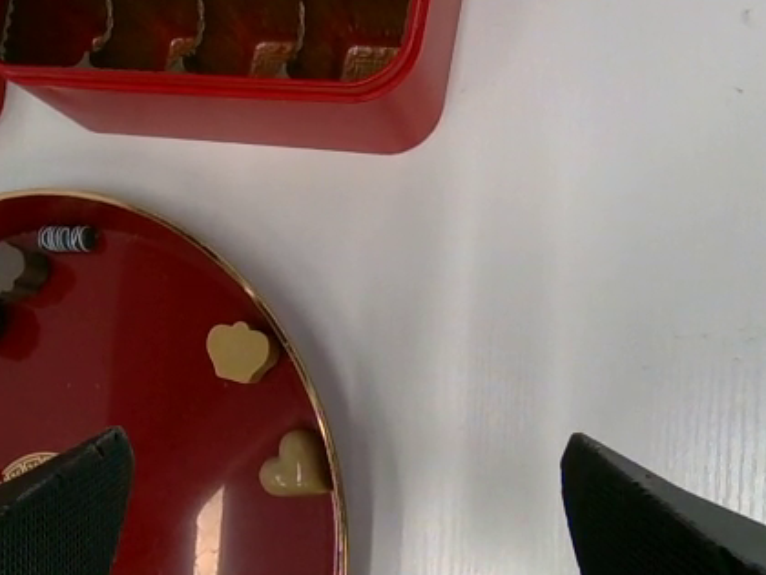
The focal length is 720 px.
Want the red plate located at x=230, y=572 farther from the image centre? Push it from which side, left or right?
right

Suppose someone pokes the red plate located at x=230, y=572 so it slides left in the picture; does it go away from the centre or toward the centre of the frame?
away from the centre

